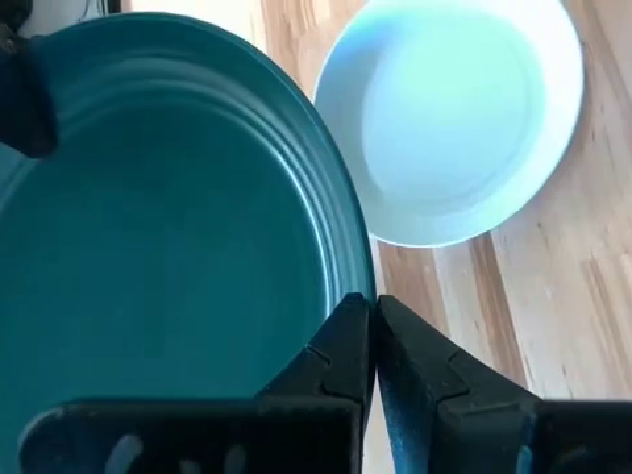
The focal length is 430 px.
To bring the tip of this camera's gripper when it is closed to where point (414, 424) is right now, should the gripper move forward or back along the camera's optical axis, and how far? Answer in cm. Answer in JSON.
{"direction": "back", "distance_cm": 3.9}

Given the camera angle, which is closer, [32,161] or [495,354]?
[32,161]

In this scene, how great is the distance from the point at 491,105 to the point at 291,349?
0.759 feet

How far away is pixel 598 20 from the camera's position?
25.2cm

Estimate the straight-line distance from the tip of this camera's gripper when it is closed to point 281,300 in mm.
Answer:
47

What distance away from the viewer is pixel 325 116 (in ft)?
1.150

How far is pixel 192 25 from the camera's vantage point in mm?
145

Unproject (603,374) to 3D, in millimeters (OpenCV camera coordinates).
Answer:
(170, 81, 241)

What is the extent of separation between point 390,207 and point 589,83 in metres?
0.150

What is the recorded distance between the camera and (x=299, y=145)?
137mm

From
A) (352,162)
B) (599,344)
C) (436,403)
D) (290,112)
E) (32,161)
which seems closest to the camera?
(436,403)

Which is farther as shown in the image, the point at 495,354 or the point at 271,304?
the point at 495,354

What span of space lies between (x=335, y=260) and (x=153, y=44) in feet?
0.335

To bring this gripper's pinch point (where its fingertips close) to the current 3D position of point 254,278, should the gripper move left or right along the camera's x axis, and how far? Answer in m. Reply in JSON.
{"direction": "left", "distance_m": 0.037}

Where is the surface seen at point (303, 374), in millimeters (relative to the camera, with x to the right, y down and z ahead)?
(-2, 21, 65)

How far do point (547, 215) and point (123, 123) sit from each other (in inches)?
9.59

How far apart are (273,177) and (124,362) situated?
93 mm

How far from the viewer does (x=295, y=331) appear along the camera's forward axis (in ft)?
0.471

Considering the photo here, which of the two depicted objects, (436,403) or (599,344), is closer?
(436,403)

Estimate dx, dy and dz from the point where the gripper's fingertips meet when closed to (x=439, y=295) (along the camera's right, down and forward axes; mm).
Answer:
(74, 23, 196)

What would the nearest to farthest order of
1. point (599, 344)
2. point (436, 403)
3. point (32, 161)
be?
point (436, 403) → point (32, 161) → point (599, 344)

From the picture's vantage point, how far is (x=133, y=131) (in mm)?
169

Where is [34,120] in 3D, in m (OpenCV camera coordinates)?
(-0.107, -0.044, 0.166)

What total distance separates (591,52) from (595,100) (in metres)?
0.031

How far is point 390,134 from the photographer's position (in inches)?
13.15

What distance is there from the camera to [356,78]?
1.134 feet

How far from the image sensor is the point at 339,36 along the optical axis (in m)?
0.373
